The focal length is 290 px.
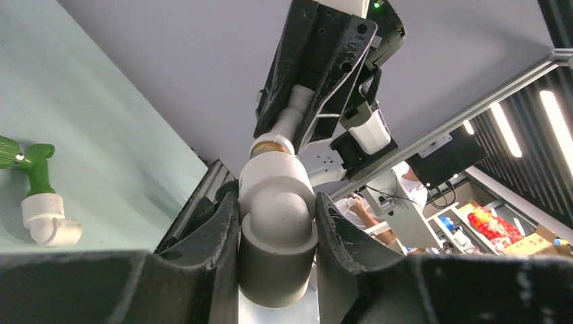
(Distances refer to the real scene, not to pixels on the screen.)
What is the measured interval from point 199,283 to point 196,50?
0.81 meters

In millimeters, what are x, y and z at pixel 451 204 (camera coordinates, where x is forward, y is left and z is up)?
(4372, -2469, -639)

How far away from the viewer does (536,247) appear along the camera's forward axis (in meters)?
3.43

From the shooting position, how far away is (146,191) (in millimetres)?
541

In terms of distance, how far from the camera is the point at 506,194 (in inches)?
164.68

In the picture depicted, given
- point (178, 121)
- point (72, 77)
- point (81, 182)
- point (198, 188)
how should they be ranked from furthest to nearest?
point (178, 121) → point (198, 188) → point (72, 77) → point (81, 182)

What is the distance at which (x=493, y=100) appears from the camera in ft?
2.59

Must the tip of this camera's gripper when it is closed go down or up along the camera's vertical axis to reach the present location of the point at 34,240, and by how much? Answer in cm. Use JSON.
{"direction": "down", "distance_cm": 7.3}

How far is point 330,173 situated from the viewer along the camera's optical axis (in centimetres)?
58.6

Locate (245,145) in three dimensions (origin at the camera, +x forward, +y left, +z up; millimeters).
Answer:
(865, 128, 51)

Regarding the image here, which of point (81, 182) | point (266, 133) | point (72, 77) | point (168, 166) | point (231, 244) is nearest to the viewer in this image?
point (231, 244)

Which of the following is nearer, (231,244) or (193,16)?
(231,244)

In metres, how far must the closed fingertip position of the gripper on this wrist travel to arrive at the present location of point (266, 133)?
0.05

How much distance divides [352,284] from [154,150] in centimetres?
65.1

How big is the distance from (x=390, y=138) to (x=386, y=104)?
0.28 m

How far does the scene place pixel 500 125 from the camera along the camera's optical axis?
366.6 cm

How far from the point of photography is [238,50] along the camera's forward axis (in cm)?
76.2

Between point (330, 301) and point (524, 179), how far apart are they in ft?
16.37

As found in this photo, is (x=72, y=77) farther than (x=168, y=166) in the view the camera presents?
No

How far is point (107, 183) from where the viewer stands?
471 mm

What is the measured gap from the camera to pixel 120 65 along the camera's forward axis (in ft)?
2.54

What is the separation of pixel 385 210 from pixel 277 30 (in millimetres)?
730

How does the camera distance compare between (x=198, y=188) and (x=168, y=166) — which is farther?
(x=198, y=188)

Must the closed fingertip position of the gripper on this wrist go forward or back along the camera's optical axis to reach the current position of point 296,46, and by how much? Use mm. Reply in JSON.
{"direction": "forward", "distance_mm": 74}

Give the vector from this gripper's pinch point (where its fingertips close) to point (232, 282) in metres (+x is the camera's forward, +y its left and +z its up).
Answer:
(-0.055, 0.016, -0.021)

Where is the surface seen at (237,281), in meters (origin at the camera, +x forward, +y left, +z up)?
(0.109, 0.019, -0.045)

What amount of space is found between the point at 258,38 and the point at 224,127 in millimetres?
261
